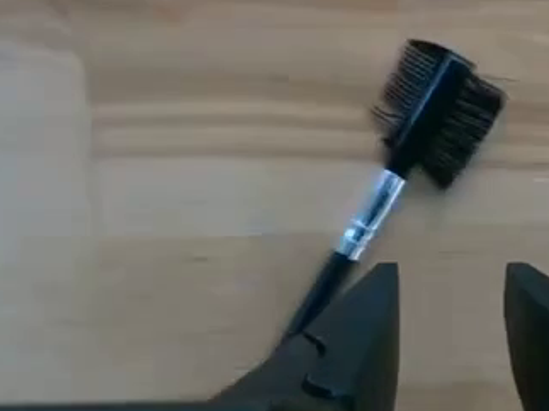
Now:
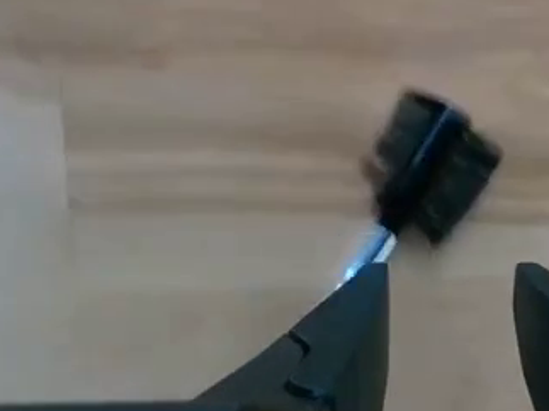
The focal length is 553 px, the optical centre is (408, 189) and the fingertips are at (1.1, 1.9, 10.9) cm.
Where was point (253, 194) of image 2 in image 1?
[264, 141]
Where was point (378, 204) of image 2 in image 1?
[386, 150]
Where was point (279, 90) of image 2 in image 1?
[288, 40]
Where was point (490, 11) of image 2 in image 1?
out of view
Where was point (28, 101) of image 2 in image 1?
[51, 54]
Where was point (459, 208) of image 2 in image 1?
[465, 153]
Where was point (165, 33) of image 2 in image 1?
out of view
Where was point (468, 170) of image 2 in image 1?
[472, 115]
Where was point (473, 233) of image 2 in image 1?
[480, 177]
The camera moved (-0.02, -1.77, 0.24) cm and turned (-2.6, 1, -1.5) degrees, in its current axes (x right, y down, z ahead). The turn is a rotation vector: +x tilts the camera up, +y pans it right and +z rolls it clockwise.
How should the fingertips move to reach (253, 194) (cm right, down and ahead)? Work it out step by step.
Match in image 1: (264, 141)
Lens distortion: small
Corrected for the turn = (264, 141) rotated by (2.6, -1, 1.5) degrees = (255, 111)
Disparity in y = 111 - 194 = -83 px
Pixels from centre = 111 - 189 = -78 px
Depth = (focal length * move down - pixels from centre * move ahead) / disparity = (553 * (-1.77) - (-78) * 0.24) / (-83) = (-978.81 - (-18.72)) / (-83) = -960.09 / (-83) = 11.6 cm
Right of the camera = (x - centre x) * depth / focal length = (253 - 408) * 11.6 / 553 = -3.3 cm
Down from the camera = (y - centre y) * depth / focal length = (194 - 189) * 11.6 / 553 = 0.1 cm
Offset = (right, down, depth) - fingertips = (-3.3, 0.1, 11.6) - (1.1, 1.9, 10.9) = (-4.4, -1.8, 0.7) cm
Between the fingers? maybe
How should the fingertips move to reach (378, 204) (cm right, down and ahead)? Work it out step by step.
Match in image 1: (386, 150)
Lens distortion: small
Corrected for the turn = (386, 150) rotated by (2.6, -1, 1.5) degrees = (378, 124)
Disparity in y = 124 - 204 = -80 px
Pixels from centre = 124 - 189 = -65 px
Depth = (focal length * move down - pixels from centre * move ahead) / disparity = (553 * (-1.77) - (-65) * 0.24) / (-80) = (-978.81 - (-15.6)) / (-80) = -963.21 / (-80) = 12.0 cm
Right of the camera = (x - centre x) * depth / focal length = (378 - 408) * 12.0 / 553 = -0.7 cm
Down from the camera = (y - centre y) * depth / focal length = (204 - 189) * 12.0 / 553 = 0.3 cm
Offset = (right, down, depth) - fingertips = (-0.7, 0.3, 12.0) - (1.1, 1.9, 10.9) = (-1.8, -1.6, 1.1) cm
Between the fingers? no
